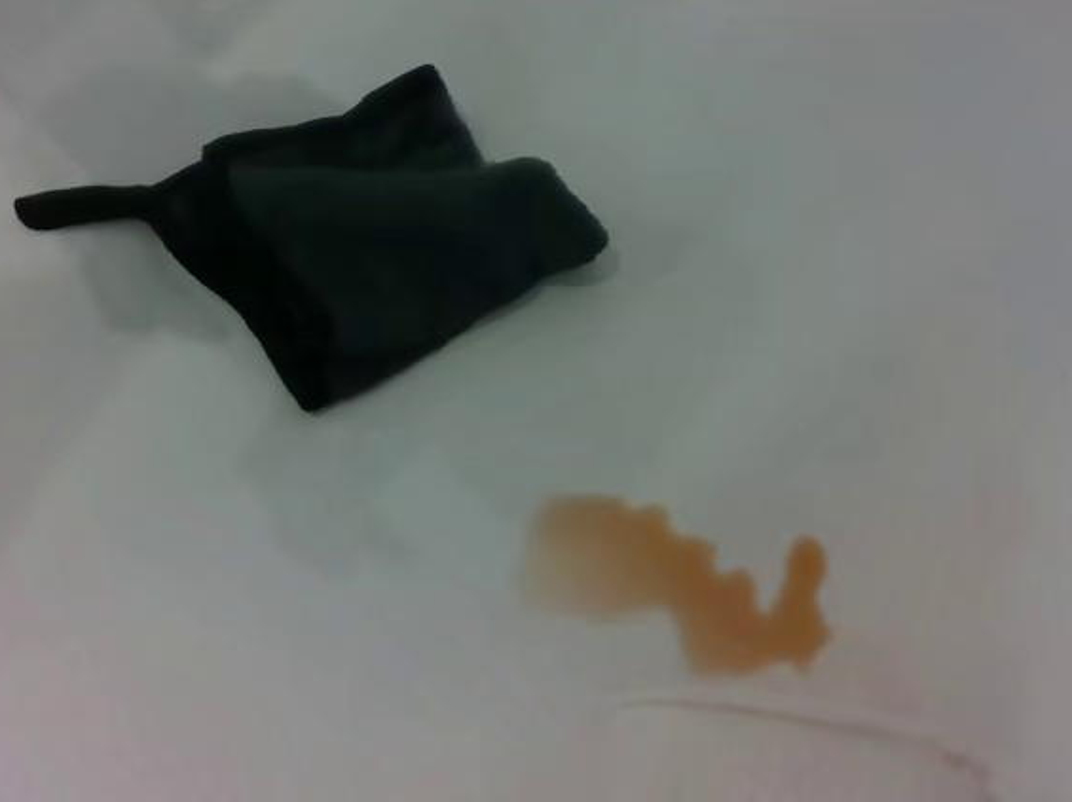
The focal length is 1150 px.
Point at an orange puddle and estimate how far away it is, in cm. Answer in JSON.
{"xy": [606, 560], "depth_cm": 28.1}
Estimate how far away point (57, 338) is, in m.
0.34
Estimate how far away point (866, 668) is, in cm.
26.1
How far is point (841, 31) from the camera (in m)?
0.38
